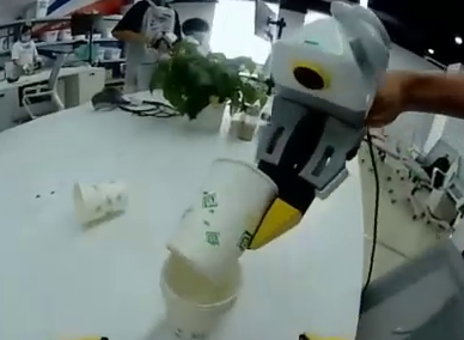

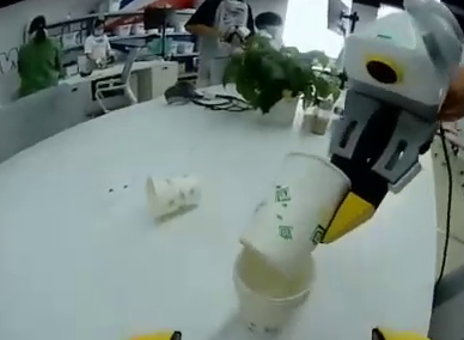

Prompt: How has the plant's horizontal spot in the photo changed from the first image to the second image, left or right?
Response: right

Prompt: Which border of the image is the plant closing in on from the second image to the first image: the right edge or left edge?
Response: left edge

